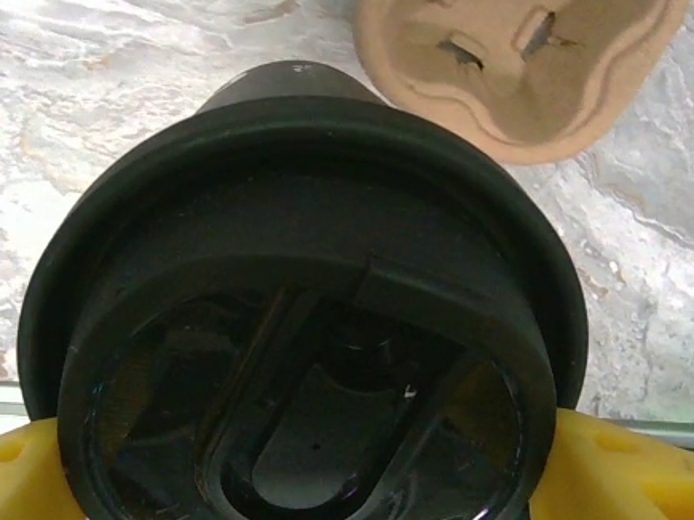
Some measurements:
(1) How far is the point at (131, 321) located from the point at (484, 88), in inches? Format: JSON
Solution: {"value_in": 9}
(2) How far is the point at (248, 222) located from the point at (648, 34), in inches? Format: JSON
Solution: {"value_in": 8}
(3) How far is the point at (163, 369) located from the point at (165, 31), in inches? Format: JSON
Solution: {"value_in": 9}
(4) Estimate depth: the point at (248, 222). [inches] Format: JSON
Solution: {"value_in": 3}
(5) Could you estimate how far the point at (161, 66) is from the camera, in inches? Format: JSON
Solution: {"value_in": 11}
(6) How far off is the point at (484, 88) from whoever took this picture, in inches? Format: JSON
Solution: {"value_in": 10}
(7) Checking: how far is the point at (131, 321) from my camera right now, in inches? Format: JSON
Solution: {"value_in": 3}
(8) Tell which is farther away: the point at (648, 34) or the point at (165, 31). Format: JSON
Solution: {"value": "point at (165, 31)"}
